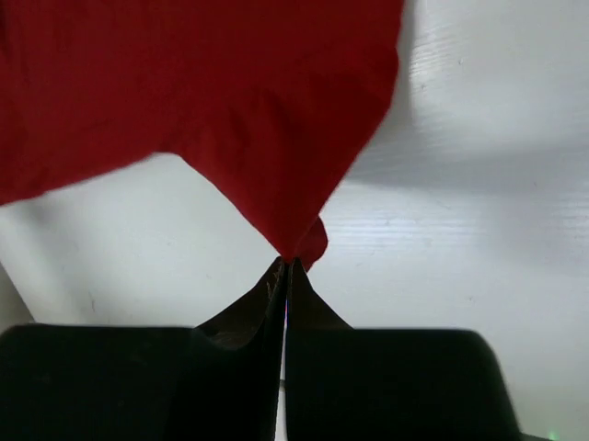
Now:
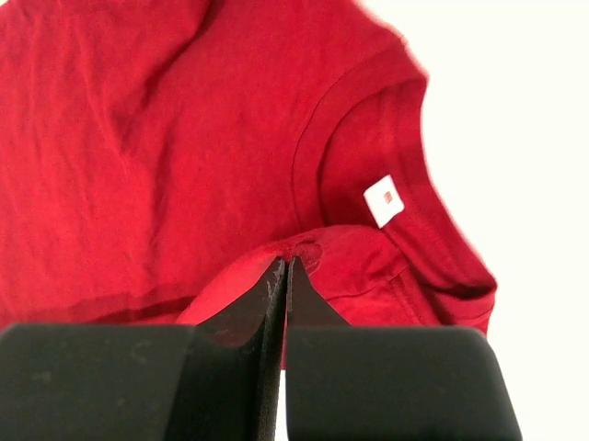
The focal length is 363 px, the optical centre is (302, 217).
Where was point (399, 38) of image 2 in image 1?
out of view
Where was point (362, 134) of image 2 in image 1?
out of view
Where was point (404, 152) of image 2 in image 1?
out of view
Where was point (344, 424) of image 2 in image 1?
on the gripper
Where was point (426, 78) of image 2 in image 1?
out of view
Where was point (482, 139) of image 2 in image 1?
out of view
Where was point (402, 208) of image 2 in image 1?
out of view
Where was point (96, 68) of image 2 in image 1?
out of view
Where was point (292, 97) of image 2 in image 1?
out of view
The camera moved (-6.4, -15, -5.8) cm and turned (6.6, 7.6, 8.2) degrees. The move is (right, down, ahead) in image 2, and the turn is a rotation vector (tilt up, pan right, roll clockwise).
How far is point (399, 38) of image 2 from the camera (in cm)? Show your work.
Same point in image 1: out of view, so can't triangulate
Depth by eye: about 20.6 cm
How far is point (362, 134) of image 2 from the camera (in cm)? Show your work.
Same point in image 1: out of view, so can't triangulate
Depth by eye: about 23.2 cm
